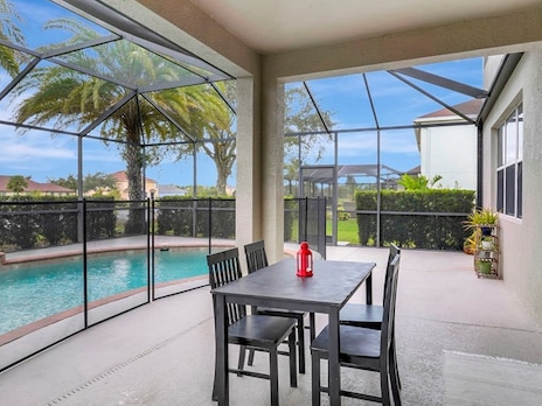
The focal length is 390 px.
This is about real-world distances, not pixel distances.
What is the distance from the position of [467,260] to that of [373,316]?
6631mm

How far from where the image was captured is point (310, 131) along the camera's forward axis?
11.0 m

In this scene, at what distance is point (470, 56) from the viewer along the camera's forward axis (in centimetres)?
431

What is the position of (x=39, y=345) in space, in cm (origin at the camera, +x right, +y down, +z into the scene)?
(-207, 128, 347)

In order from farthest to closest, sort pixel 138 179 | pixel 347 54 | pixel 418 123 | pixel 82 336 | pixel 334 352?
pixel 138 179
pixel 418 123
pixel 347 54
pixel 82 336
pixel 334 352

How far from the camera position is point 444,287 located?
19.3 ft

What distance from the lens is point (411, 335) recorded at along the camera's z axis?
3.81 metres

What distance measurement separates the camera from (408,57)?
445cm

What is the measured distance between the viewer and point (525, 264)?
15.6 feet

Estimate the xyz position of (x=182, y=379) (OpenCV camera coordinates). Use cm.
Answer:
(-66, 132, 287)

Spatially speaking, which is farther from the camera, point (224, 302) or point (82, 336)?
point (82, 336)

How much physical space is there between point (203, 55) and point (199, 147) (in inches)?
302

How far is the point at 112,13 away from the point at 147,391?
12.4ft

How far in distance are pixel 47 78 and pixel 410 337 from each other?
946 centimetres

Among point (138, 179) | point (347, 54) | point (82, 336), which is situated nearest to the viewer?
point (82, 336)

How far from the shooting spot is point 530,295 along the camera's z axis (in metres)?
4.44

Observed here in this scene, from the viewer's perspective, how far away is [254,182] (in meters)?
5.05

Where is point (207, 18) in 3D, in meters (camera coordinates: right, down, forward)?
(-0.65, -1.89, 4.10)

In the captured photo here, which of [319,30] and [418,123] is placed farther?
[418,123]

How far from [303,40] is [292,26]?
42 cm

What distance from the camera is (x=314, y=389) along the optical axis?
2.21 metres

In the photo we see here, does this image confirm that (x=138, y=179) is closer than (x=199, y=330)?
No

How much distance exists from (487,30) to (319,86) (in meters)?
5.49
